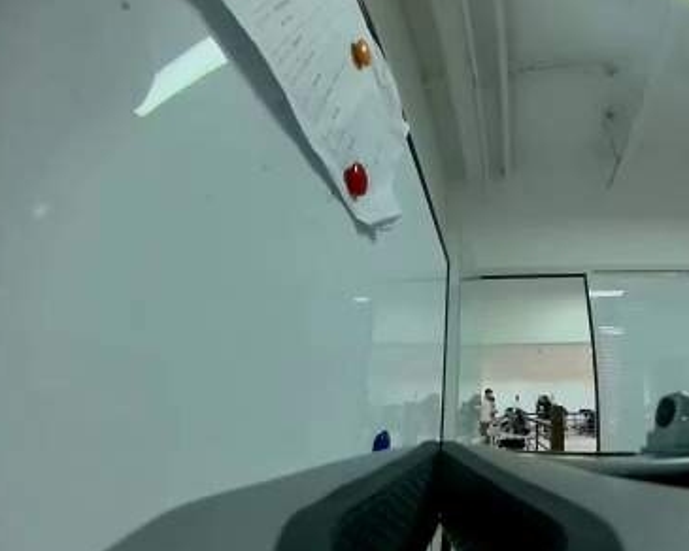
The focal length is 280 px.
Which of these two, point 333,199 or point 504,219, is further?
point 504,219

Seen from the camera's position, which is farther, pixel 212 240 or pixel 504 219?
pixel 504 219

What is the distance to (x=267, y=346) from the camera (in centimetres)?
15.6

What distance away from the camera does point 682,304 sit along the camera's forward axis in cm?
118.0

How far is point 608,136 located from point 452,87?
1540mm

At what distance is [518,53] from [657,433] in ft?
8.020

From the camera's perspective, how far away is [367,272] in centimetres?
27.7

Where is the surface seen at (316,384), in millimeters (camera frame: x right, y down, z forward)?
(-21, 73, 191)

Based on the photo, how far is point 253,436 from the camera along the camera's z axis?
0.136 meters

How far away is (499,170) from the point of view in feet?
7.929

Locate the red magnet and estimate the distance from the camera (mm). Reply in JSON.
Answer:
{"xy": [353, 182], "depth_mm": 247}

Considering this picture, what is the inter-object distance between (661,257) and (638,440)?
4.936ft

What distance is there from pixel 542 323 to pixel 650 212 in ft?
4.850

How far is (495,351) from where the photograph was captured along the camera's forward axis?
204.6cm

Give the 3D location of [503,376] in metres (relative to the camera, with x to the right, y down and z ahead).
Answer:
(1.255, 0.831, 1.967)

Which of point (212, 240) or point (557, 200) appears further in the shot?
point (557, 200)

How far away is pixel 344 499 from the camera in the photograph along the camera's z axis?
0.199 ft

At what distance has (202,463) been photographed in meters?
0.109
